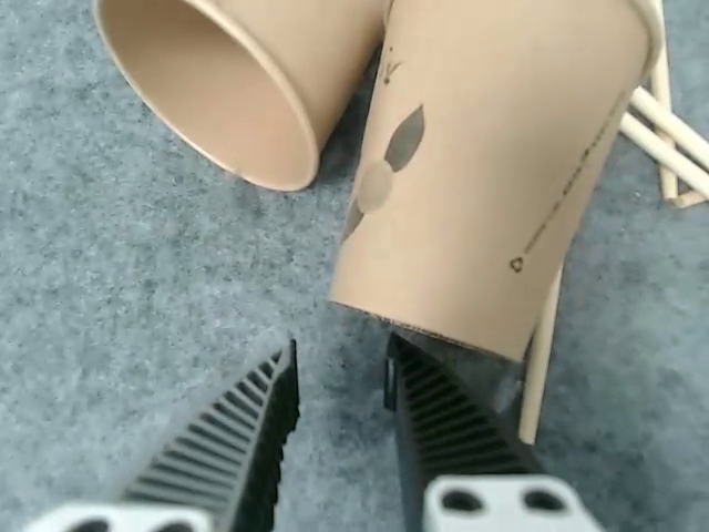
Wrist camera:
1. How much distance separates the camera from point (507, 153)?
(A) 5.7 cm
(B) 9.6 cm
(B) 9.6 cm
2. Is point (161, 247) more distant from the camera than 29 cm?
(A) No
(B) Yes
(A) No
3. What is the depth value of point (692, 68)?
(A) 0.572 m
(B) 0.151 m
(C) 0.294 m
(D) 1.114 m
(B) 0.151 m
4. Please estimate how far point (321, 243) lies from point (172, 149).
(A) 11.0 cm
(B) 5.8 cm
(B) 5.8 cm
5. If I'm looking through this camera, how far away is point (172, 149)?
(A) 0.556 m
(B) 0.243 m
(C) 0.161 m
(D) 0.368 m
(C) 0.161 m
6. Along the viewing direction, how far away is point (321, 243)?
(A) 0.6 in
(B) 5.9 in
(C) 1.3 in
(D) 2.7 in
(B) 5.9 in
